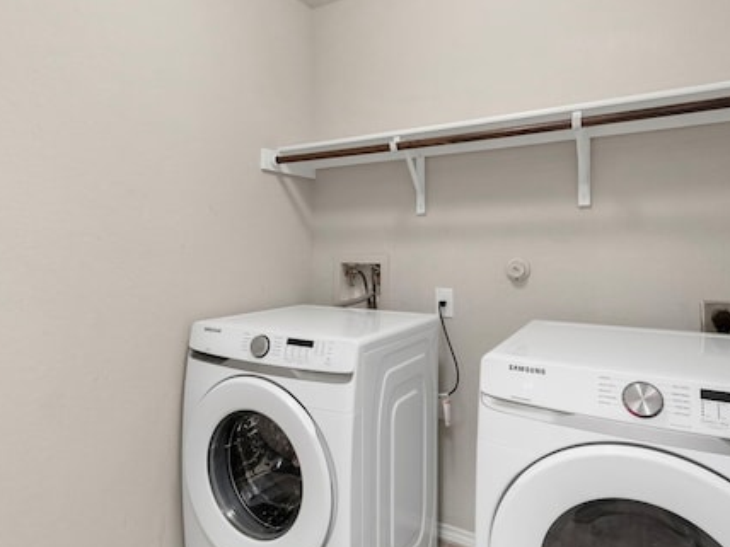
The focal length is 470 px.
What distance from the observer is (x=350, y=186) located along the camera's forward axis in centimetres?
216

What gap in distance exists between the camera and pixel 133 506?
57.3 inches

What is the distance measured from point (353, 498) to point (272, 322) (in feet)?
1.93

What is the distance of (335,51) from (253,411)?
1670 mm

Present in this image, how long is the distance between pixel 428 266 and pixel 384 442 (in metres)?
0.80

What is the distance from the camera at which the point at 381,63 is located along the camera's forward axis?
6.83 feet

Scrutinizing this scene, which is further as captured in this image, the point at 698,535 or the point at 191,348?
the point at 191,348

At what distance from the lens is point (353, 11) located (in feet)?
7.00

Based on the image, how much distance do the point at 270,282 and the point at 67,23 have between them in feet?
3.75

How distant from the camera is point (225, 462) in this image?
1.56 meters

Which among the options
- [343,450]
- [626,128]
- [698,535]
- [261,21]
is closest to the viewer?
[698,535]

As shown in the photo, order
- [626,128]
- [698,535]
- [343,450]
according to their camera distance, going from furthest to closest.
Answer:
[626,128] > [343,450] > [698,535]

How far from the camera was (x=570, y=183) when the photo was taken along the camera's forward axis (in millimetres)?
1748

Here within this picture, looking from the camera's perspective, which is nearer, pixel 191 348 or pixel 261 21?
pixel 191 348

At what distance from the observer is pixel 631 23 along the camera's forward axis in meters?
1.63

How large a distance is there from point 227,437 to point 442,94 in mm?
1541

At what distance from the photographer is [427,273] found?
2.00 meters

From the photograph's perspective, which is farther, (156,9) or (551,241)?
(551,241)

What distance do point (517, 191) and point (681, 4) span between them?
0.75m

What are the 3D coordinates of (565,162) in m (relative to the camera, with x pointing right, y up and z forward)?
(0.71, 0.40, 1.75)

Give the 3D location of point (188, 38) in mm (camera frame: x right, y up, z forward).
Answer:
(-627, 833, 1597)

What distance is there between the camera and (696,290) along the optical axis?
1585 millimetres

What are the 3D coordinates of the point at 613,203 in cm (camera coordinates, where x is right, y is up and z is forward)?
(84, 24, 169)
